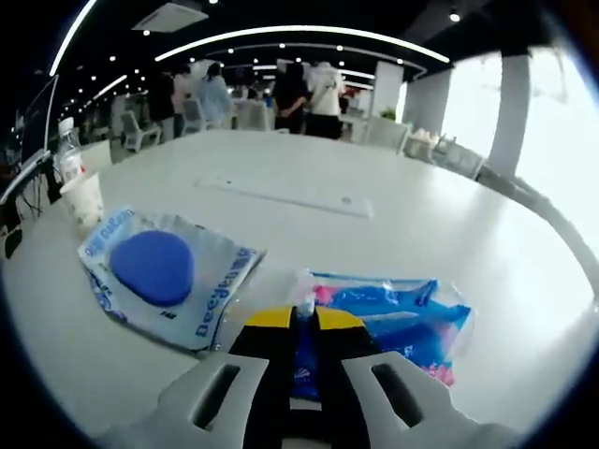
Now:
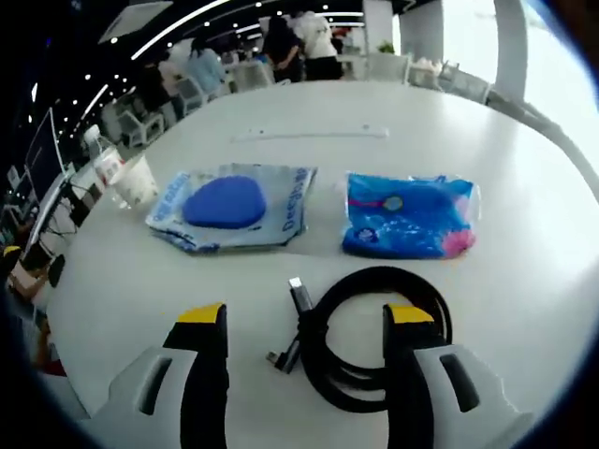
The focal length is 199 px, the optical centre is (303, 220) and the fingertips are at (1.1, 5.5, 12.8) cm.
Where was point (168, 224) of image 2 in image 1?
[94, 265]
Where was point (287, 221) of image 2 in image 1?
[202, 324]
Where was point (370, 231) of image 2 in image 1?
[307, 371]
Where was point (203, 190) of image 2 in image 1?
[136, 239]
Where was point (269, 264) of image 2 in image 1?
[177, 371]
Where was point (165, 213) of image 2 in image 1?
[97, 249]
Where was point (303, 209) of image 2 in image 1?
[223, 315]
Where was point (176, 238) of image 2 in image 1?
[96, 286]
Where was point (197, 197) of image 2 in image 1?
[128, 246]
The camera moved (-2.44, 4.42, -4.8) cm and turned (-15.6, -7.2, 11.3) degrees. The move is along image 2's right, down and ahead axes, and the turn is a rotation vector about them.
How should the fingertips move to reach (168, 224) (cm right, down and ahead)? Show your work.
Match in image 1: (94, 265)
Lens distortion: too large to triangulate
Depth ≈ 19.5 cm
Right of the camera ≈ -16.0 cm
Down from the camera ≈ 0.5 cm
From the fingertips = (right, down, depth) - fingertips = (-16.0, 0.5, 19.5) - (1.1, 5.5, 12.8) = (-17.1, -5.0, 6.7) cm
Between the fingers? no
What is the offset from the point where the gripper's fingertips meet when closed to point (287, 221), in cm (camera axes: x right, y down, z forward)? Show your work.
Match in image 1: (202, 324)
Lens distortion: too large to triangulate
Depth ≈ 17.3 cm
Right of the camera = (x - centre x) × depth / focal length = (287 - 303) × 17.3 / 199 = -1.4 cm
Down from the camera = (y - centre y) × depth / focal length = (221 - 220) × 17.3 / 199 = 0.1 cm
From the fingertips = (right, down, depth) - fingertips = (-1.4, 0.1, 17.3) - (1.1, 5.5, 12.8) = (-2.5, -5.4, 4.5) cm
Between the fingers? no
